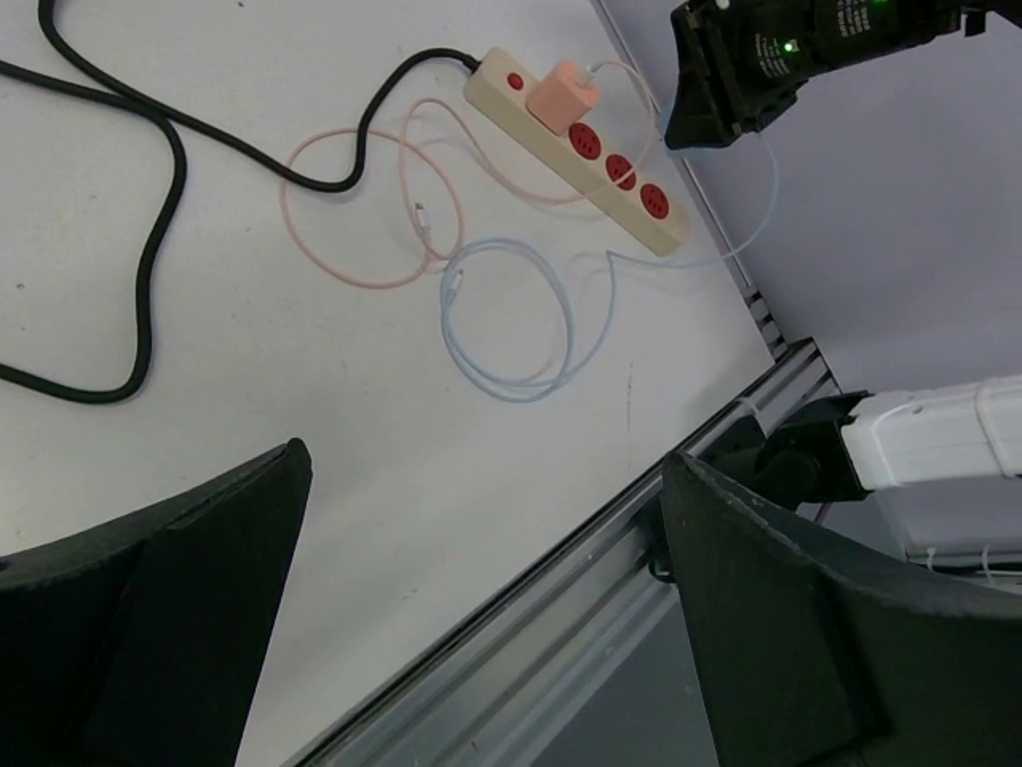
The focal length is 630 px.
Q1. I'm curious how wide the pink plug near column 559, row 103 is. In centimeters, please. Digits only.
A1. 4.3

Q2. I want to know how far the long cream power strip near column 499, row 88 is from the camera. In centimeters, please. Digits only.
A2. 51.0

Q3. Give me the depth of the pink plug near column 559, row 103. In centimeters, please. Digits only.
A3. 50.4

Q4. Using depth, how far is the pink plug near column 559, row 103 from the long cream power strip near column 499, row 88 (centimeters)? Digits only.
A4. 5.2

